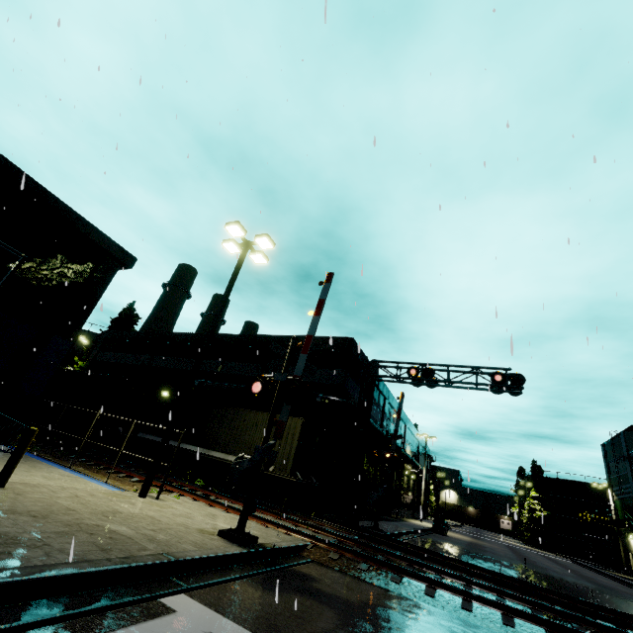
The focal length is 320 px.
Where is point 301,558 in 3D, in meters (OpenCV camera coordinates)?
(-0.39, 6.10, 7.98)

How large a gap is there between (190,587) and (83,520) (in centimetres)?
263

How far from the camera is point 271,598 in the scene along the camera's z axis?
17.2 feet

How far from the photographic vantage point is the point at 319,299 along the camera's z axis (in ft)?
32.7

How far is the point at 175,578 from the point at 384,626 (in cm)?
353

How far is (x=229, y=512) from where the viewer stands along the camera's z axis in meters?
10.5

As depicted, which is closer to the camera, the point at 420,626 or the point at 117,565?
the point at 117,565

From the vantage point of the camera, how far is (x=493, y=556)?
72.8 ft

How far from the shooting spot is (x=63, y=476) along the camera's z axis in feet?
33.2

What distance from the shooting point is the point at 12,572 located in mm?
3379

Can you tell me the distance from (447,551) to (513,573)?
327 centimetres

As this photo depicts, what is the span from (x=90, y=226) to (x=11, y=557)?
671 inches

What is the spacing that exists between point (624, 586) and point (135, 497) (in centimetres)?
3847

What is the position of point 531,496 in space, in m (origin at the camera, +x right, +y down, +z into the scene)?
(40.14, 33.50, 59.06)

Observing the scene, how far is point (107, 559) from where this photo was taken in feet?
14.2

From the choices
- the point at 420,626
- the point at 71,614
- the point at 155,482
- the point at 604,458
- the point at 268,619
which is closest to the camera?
the point at 71,614

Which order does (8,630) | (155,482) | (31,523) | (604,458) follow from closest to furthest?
(8,630), (31,523), (155,482), (604,458)

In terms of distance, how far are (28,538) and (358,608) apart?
17.9 feet

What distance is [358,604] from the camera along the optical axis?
5.99 metres

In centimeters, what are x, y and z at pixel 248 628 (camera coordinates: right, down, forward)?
(-88, 406, 411)

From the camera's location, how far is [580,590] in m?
15.9

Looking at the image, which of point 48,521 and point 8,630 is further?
point 48,521

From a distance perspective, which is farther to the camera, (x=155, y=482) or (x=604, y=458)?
(x=604, y=458)
